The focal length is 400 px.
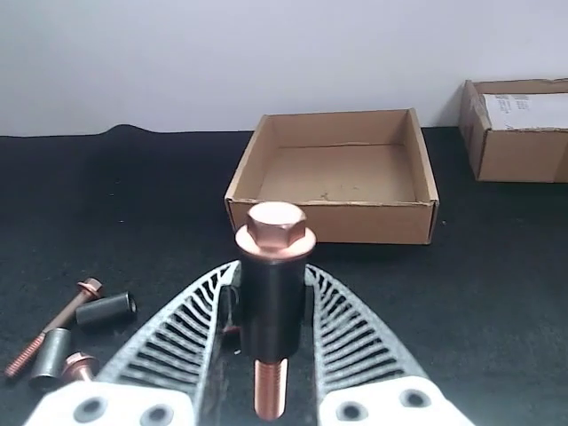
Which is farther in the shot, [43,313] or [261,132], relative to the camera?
[261,132]

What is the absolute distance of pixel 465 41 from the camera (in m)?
0.375

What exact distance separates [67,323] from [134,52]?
0.294m

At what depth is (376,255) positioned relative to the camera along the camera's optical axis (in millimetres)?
298

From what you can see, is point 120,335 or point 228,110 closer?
point 120,335

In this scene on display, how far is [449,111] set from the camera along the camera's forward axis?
41.7 centimetres

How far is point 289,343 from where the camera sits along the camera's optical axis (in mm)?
127

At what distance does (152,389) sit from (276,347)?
0.052m

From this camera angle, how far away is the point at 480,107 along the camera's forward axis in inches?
13.63

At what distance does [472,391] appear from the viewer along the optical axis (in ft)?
0.690

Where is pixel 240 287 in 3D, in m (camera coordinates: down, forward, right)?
(0.024, 0.122, -0.012)

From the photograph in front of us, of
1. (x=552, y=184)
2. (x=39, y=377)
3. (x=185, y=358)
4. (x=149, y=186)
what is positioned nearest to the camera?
(x=185, y=358)

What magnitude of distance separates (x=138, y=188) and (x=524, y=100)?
0.383 m

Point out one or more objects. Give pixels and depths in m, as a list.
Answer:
- matt black sleeve (271,306): 0.118 m

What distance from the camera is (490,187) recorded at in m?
0.339

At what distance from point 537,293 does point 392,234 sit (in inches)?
3.71

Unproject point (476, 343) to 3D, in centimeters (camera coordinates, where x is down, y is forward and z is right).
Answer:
(7.8, 23.2, 11.2)

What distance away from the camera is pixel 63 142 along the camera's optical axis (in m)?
0.526
